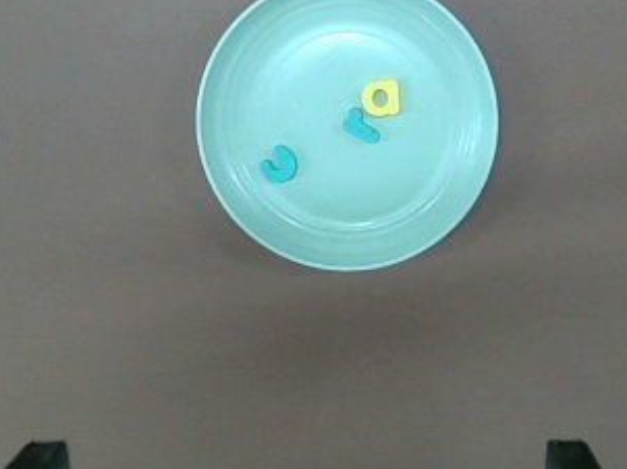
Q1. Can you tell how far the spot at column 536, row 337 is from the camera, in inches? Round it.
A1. The distance from the camera to the spot at column 536, row 337 is 23 in.

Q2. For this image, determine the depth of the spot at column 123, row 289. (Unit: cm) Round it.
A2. Seen from the camera, the spot at column 123, row 289 lies at a depth of 58 cm.

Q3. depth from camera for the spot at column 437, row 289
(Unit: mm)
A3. The z-distance from the camera to the spot at column 437, row 289 is 572 mm.

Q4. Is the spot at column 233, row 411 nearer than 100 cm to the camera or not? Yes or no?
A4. Yes

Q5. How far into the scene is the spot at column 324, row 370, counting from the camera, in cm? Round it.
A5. The spot at column 324, row 370 appears at a camera distance of 59 cm.

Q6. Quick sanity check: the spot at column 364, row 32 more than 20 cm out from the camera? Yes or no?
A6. Yes

